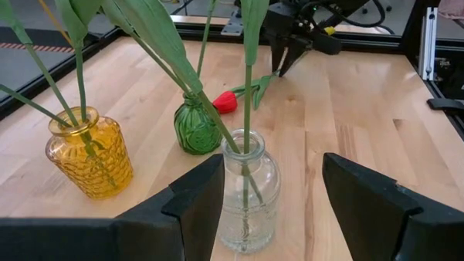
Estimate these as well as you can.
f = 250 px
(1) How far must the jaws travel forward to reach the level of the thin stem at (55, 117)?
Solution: Roughly 5.3 in.
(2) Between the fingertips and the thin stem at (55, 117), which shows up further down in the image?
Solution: The fingertips.
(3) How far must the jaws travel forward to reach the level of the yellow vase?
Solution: Roughly 5.4 in.
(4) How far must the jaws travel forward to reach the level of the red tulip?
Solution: Roughly 12.0 in.
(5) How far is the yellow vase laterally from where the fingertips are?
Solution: Left: 7.0 in.
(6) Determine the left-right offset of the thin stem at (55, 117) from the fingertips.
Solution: Left: 7.9 in.
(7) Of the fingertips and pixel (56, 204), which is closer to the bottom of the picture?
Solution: Pixel (56, 204).
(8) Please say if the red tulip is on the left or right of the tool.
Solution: Left.
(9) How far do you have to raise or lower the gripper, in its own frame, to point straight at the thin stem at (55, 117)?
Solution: Down: 0.9 in.
